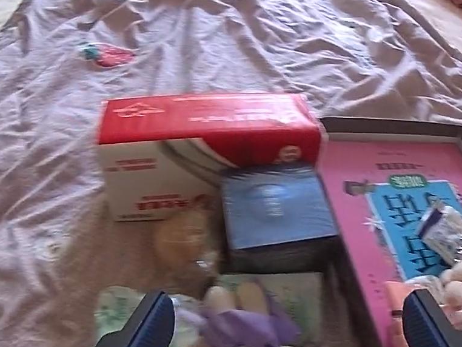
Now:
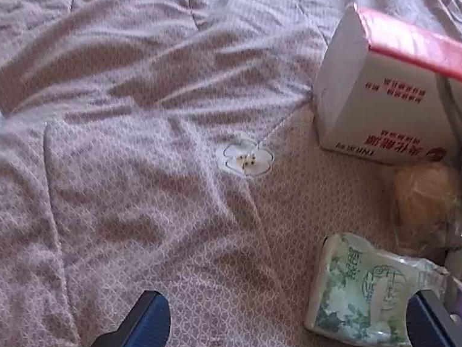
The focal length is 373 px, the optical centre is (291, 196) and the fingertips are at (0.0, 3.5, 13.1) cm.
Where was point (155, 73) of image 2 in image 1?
out of view
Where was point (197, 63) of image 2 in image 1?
[24, 179]
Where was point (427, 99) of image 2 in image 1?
[159, 163]
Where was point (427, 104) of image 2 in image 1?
[162, 166]
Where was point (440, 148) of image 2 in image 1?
[202, 194]
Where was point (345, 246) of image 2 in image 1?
[112, 296]
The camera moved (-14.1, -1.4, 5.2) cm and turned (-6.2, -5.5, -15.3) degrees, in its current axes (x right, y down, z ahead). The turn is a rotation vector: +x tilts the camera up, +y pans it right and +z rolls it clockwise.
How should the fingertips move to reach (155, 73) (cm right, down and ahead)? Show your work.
Match in image 1: out of view, so can't triangulate
Estimated depth ≈ 24.0 cm
Right of the camera ≈ -9.5 cm
Down from the camera ≈ -8.7 cm
From the fingertips = (right, down, depth) - fingertips = (-9.5, -8.7, 24.0) - (0.0, 3.5, 13.1) = (-9.5, -12.2, 10.9) cm
Would closing now pinch that exact spot? no
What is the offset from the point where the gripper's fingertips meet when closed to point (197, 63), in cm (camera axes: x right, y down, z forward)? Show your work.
Match in image 1: (24, 179)
Lens distortion: too large to triangulate
Estimated depth ≈ 25.5 cm
Right of the camera ≈ -6.8 cm
Down from the camera ≈ -9.8 cm
From the fingertips = (right, down, depth) - fingertips = (-6.8, -9.8, 25.5) - (0.0, 3.5, 13.1) = (-6.8, -13.3, 12.4) cm
Would closing now pinch that exact spot? no
